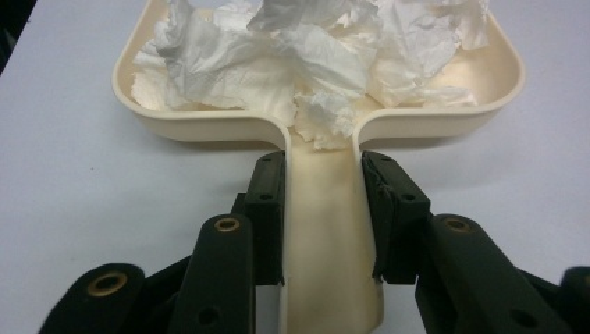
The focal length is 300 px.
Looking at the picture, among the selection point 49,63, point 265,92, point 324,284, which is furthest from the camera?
point 49,63

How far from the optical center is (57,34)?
0.673 ft

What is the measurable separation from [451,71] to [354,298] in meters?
0.104

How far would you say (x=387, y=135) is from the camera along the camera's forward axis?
11.3 cm

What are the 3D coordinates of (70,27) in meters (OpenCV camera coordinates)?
(-0.157, -0.098, 0.208)

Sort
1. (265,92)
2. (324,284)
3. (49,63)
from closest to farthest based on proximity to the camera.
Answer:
(324,284) → (265,92) → (49,63)

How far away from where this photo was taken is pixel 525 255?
114 mm

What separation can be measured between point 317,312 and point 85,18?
0.250m

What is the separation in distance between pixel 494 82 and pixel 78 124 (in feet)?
0.654

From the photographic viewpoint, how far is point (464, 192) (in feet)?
0.424

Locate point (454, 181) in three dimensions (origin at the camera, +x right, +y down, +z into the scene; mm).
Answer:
(70, 6, 132)

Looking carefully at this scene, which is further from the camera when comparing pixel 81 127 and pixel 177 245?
pixel 81 127

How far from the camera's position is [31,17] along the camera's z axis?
8.55 inches

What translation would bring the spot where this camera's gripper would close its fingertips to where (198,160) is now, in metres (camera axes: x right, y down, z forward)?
(-0.056, -0.011, 0.030)

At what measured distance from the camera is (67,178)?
14.1 cm

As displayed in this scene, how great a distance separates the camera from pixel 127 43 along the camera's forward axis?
0.126 meters

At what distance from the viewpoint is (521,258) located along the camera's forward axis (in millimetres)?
114

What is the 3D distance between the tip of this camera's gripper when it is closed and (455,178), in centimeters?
6.5

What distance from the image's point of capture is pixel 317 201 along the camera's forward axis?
0.322ft

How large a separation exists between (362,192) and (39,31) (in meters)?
0.251

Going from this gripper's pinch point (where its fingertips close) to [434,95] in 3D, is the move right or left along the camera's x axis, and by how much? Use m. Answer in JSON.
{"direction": "right", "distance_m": 0.041}

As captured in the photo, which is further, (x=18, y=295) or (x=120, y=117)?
(x=120, y=117)

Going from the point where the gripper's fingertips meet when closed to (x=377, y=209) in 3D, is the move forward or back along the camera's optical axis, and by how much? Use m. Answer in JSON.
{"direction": "back", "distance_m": 0.033}

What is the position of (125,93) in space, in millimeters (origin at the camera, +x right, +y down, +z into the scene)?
(-60, -26, 106)

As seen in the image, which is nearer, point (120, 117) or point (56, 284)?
point (56, 284)

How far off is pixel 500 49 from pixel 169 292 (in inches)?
5.63

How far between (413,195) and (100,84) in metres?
0.185
